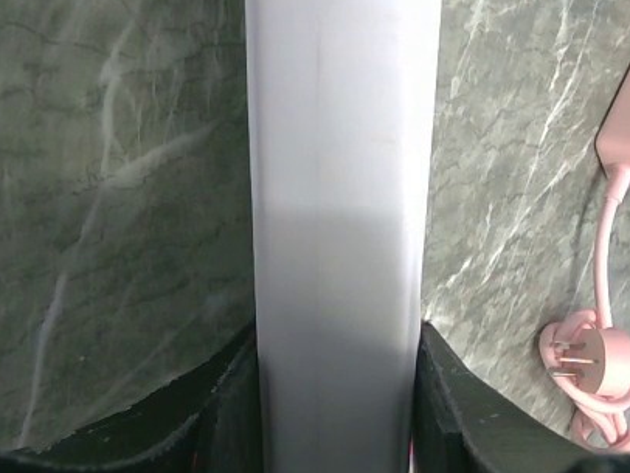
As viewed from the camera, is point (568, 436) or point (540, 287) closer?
point (540, 287)

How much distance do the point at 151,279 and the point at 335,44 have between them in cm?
8.4

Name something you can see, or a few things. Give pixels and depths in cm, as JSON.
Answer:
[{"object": "strip", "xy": [340, 194], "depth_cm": 9.6}]

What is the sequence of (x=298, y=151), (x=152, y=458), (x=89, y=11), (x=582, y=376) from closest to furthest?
1. (x=152, y=458)
2. (x=298, y=151)
3. (x=89, y=11)
4. (x=582, y=376)

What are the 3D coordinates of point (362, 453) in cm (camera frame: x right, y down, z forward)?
(0.9, 4.1, 11.2)

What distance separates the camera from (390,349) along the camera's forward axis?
10.5 centimetres

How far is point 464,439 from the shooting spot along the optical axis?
0.239 ft

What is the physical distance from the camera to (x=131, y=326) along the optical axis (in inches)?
5.91

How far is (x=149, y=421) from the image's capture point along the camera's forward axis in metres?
0.085

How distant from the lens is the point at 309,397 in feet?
0.361

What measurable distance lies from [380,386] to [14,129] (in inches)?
3.36

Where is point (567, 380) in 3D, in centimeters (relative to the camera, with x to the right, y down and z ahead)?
(13.2, 7.5, 30.4)

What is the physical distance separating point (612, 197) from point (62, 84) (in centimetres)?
27.3

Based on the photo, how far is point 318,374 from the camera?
0.355 ft

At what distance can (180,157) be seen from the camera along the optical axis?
0.486 ft

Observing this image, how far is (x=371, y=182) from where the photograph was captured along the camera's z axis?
0.096 metres

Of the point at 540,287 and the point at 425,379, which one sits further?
the point at 540,287

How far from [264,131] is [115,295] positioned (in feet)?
0.229
